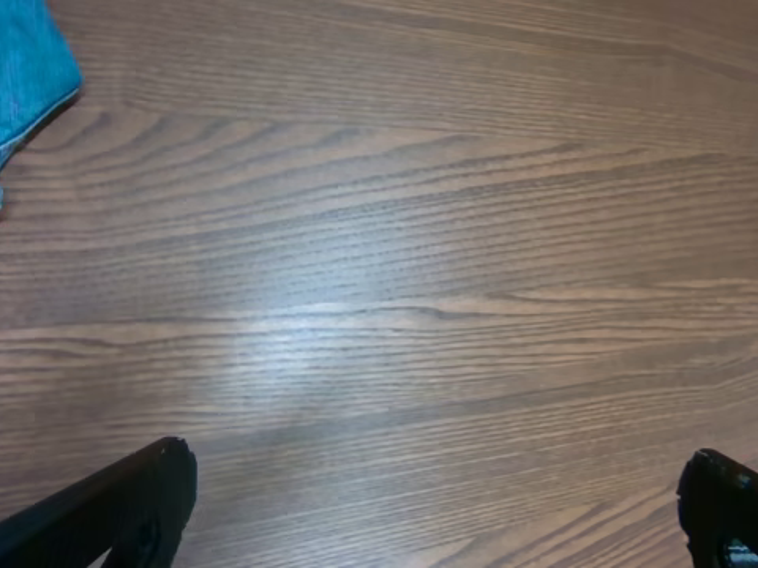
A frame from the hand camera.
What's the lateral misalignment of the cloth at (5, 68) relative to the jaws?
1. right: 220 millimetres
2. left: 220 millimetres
2
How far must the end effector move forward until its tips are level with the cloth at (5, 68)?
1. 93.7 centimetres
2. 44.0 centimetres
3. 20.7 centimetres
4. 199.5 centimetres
3
